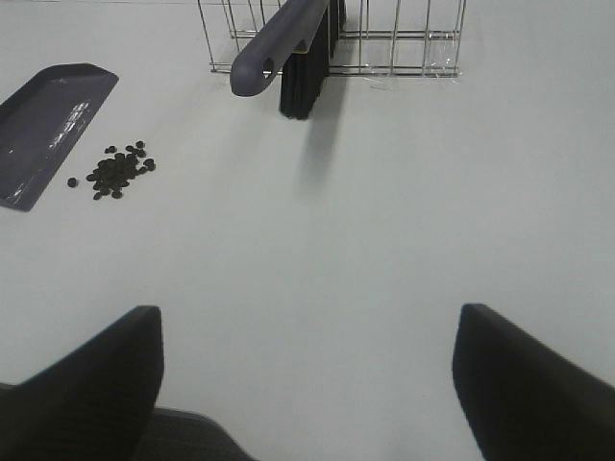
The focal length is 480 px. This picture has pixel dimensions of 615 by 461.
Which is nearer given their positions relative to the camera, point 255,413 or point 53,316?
point 255,413

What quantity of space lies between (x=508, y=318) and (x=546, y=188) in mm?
144

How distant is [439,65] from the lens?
570 mm

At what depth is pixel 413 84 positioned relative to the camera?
55.3cm

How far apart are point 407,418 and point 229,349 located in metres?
0.137

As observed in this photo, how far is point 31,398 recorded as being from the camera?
7.6cm

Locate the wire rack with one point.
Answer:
(404, 39)

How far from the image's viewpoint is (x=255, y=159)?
1.610 ft

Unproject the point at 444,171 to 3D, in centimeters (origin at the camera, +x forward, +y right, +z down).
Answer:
(46.4, 13.2, -4.1)

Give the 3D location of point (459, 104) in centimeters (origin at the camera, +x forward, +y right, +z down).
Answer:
(52.4, 16.5, -11.9)

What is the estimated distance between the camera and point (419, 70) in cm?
56.7

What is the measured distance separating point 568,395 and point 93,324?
37.9 centimetres

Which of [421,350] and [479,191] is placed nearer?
[421,350]

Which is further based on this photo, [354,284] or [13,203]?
[13,203]

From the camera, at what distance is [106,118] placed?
0.548 metres

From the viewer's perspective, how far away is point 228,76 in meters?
0.585

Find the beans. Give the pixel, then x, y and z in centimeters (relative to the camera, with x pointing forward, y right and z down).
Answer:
[118,173], at (49.0, -19.2, -4.1)

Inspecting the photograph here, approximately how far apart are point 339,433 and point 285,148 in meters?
0.282

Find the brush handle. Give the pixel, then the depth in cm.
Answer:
(278, 43), 37.6 cm

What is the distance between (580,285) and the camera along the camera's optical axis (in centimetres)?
37.7
